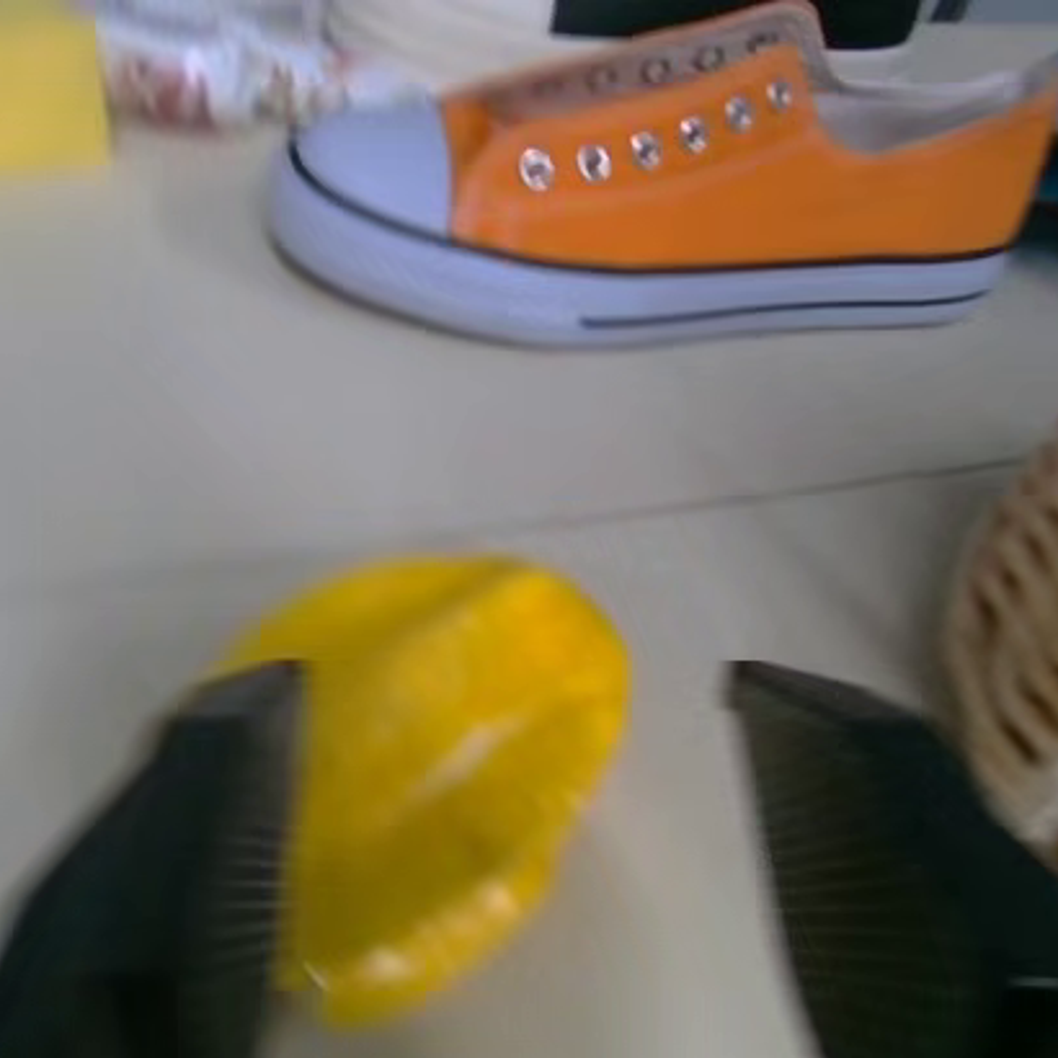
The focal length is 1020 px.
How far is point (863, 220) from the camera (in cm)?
34.2
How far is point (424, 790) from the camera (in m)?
0.161
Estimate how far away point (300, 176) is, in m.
0.320
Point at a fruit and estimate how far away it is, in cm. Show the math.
Location: (442, 759)
Opposite edges: (399, 562), (480, 964)
Size in pixels = √((480 − 399)² + (964 − 562)²) = 410 px
Actual size ≈ 6.9 cm
Depth = focal length × actual size / size in pixels = 1020 × 6.9 / 410 = 17.2 cm
